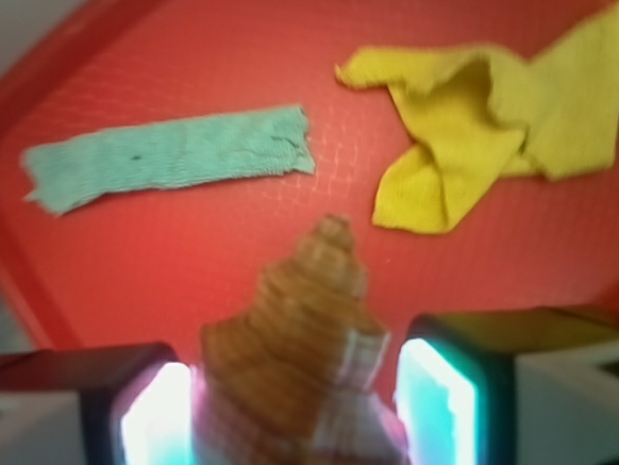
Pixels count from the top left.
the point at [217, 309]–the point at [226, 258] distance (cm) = 3
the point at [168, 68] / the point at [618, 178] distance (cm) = 26
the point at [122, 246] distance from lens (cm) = 20
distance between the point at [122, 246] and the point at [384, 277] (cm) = 15
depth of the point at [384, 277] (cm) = 19
